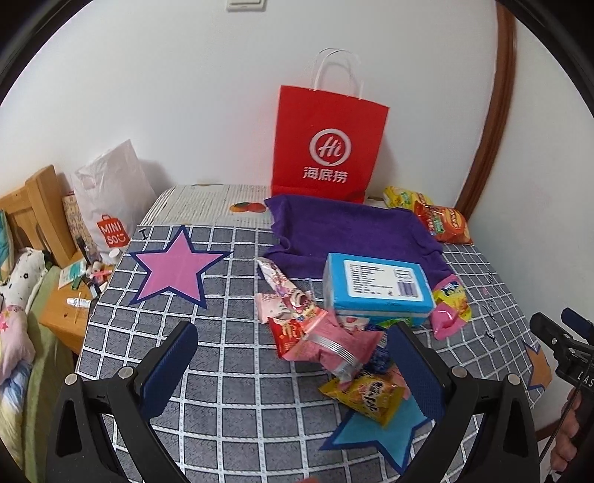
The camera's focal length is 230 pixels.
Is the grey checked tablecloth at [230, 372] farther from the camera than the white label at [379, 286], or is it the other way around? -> white label
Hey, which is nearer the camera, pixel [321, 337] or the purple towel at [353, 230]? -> pixel [321, 337]
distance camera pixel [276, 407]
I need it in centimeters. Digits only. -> 20.9
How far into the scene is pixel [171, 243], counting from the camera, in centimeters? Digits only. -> 37.9
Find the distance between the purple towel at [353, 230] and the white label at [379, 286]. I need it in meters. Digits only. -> 0.210
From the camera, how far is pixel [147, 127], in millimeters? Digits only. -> 433
